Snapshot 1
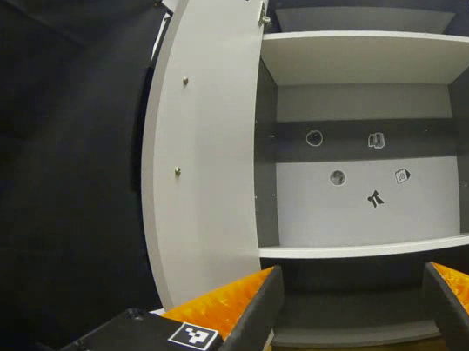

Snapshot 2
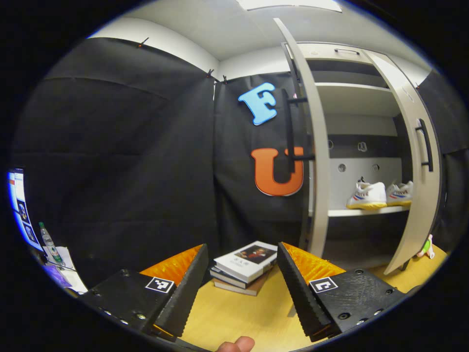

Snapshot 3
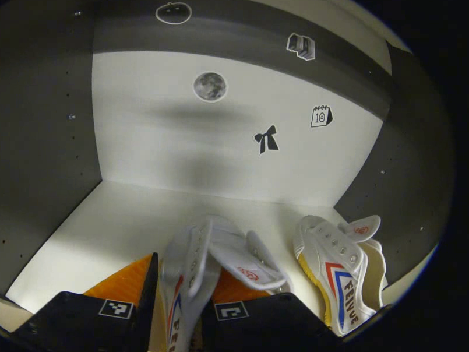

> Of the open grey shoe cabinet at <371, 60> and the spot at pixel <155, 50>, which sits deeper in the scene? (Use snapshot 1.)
the spot at pixel <155, 50>
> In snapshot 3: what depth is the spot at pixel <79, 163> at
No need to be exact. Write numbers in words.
eighteen centimetres
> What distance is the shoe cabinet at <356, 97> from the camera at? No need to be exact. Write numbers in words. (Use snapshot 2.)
thirty-five centimetres
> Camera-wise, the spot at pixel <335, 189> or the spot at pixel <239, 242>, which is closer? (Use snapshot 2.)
the spot at pixel <335, 189>
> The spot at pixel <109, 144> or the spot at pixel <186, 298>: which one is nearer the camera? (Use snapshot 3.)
the spot at pixel <186, 298>
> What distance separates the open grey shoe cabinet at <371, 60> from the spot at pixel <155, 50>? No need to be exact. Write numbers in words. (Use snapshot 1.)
eighty-eight centimetres
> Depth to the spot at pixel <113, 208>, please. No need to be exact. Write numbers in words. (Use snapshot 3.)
twenty centimetres
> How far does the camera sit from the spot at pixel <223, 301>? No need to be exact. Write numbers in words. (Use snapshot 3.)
seven centimetres
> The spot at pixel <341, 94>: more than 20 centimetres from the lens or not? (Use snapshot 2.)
yes
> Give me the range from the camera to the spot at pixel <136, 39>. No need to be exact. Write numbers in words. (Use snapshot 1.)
ninety-one centimetres
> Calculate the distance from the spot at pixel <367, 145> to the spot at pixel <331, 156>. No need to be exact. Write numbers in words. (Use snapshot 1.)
nine centimetres
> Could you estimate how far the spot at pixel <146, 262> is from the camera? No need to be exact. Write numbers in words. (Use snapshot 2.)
fifty-six centimetres
